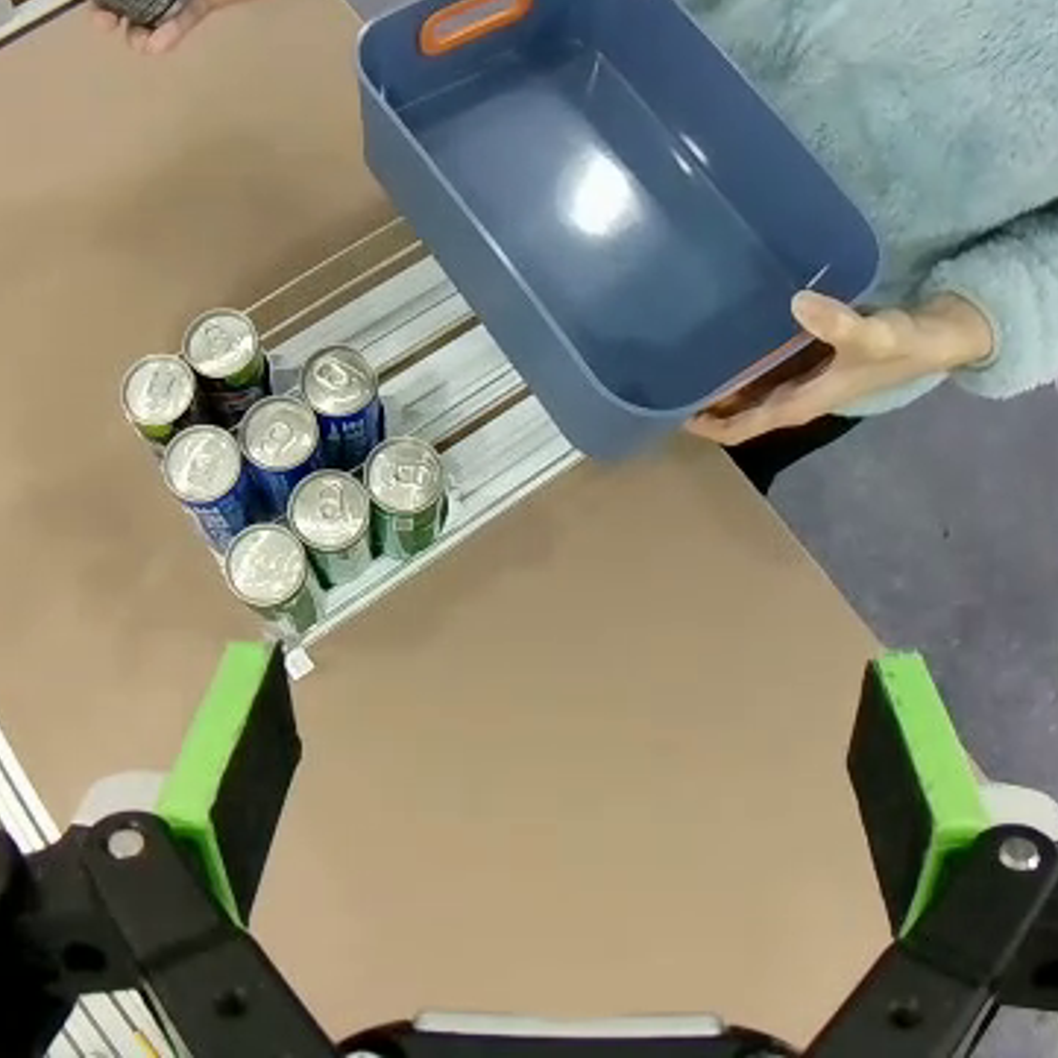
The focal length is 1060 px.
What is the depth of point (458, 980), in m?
0.664
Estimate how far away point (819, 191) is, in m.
0.593
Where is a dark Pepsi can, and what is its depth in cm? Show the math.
Location: (279, 426)
Edge pixels: (266, 398), (295, 484)
Apparent size = √((295 − 266)² + (484 − 398)²) = 91 px
Physical size ≈ 5.9 cm
Depth = focal length × physical size ÷ apparent size = 1060 × 5.9 ÷ 91 = 68.7 cm
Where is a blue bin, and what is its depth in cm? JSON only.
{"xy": [631, 221], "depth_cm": 64.7}
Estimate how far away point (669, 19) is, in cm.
61.6
